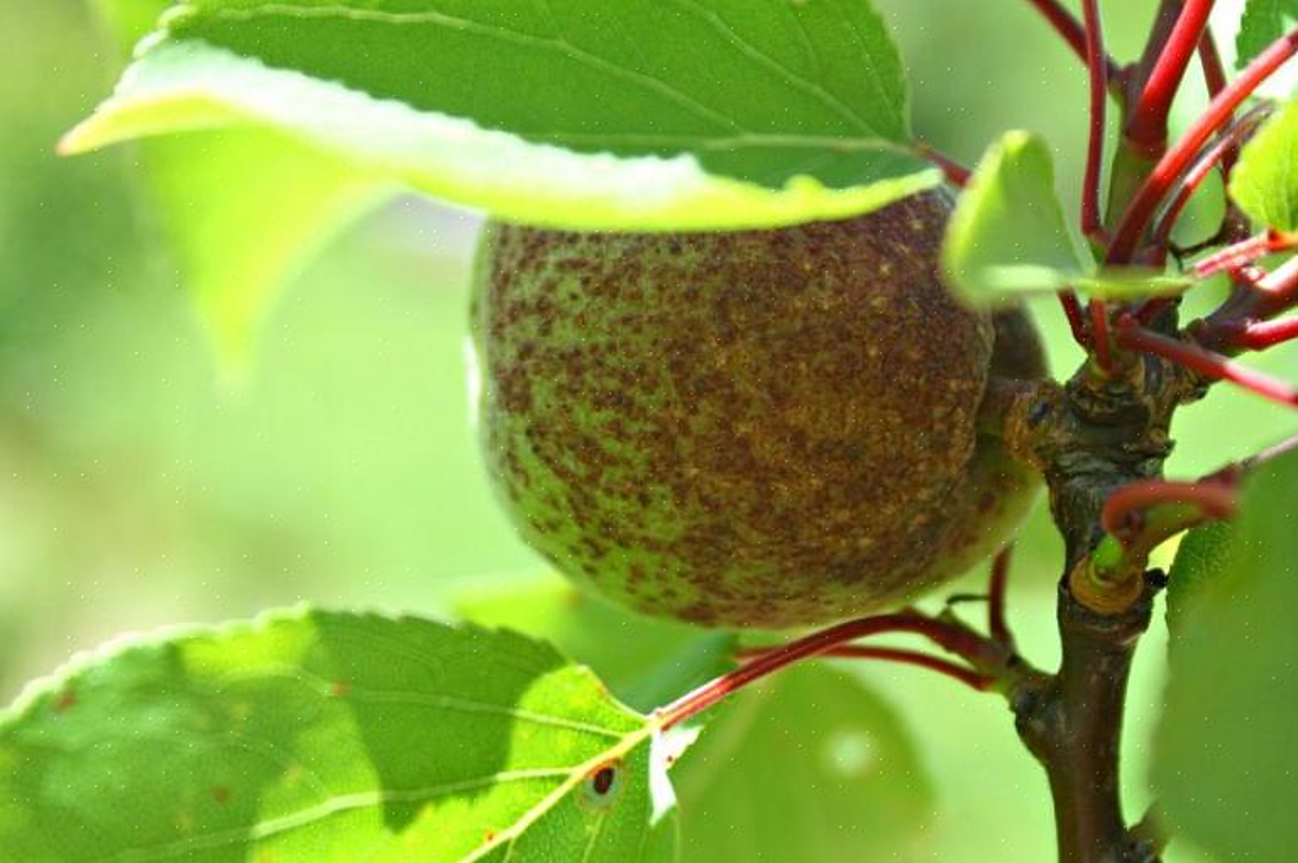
(1) What's the grasp width for the brown spotted fruit seen at 748,412?
Options: 7.6 centimetres | 4.3 centimetres | 1.4 centimetres | 2.4 centimetres
Solution: 4.3 centimetres
(2) What's the camera's distance to the small green leaf seen at 1028,236?
Options: 51.6 centimetres | 17.7 centimetres | 30.2 centimetres
Solution: 17.7 centimetres
